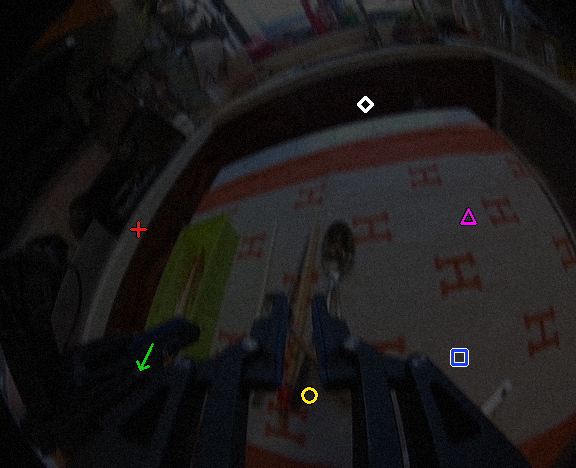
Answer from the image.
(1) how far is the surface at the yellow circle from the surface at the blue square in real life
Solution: 14.3 cm or so.
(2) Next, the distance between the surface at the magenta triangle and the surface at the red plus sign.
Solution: Looks like 63.0 cm.
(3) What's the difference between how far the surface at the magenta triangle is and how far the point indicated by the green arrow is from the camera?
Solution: About 11.2 cm further away.
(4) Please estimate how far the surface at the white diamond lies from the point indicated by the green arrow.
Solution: I'd say 83.7 cm.
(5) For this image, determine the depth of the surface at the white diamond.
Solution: That's 62.0 cm.
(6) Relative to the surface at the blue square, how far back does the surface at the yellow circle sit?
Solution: The surface at the yellow circle is farther by 3.9 cm.
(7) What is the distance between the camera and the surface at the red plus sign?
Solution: The surface at the red plus sign sits about 43.2 cm away.
